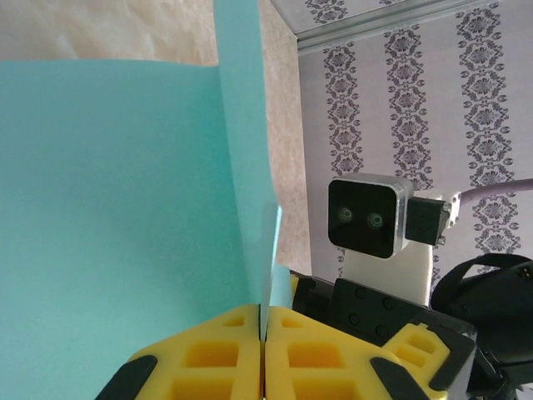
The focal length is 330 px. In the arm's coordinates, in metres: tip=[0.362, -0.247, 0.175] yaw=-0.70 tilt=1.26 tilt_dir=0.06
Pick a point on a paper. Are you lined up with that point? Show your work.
Paper: at (126, 184)
Spot straight below the gripper: (5, 308)
Error right in the picture ≈ 0.031 m
Error up in the picture ≈ 0.063 m
Picture right, in the arm's axes = (cos(yaw), sin(yaw)) = (cos(-0.70), sin(-0.70)) = (0.765, -0.644)
Picture up, in the arm's axes = (-sin(yaw), cos(yaw)) = (0.644, 0.765)
Move = error right · picture right + error up · picture up = 0.031 · (0.765, -0.644) + 0.063 · (0.644, 0.765) = (0.064, 0.028) m
New position = tip + move = (0.362, -0.247) + (0.064, 0.028) = (0.426, -0.219) m
Length of the move = √(0.064² + 0.028²) = 0.070 m
Lined up (within 0.02 m)? 0.070 ≥ 0.02, so no
